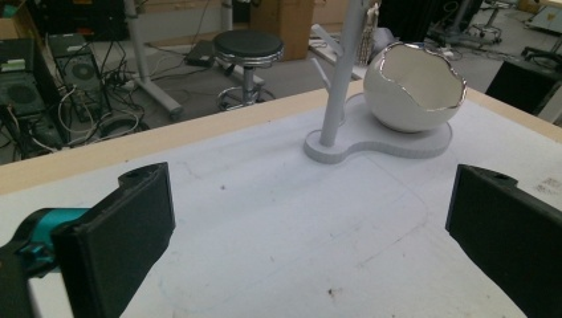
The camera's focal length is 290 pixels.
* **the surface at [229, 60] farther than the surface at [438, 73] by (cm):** 75.9
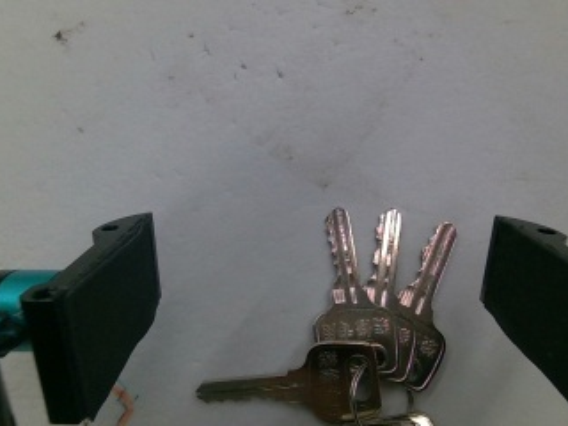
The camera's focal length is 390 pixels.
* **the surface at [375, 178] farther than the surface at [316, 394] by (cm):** 2.4
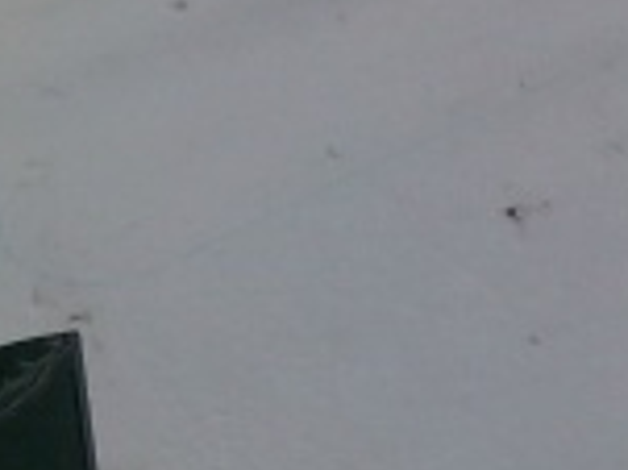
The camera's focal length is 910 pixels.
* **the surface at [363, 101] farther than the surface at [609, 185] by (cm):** 3.8
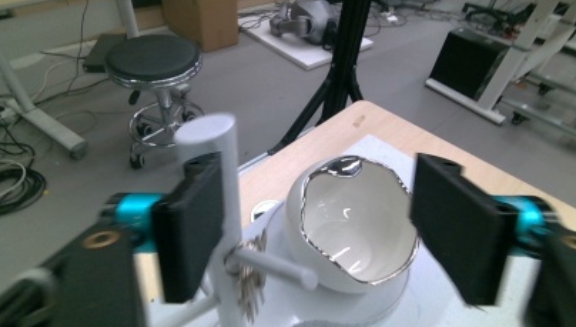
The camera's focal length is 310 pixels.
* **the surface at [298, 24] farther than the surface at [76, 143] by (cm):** 78.9
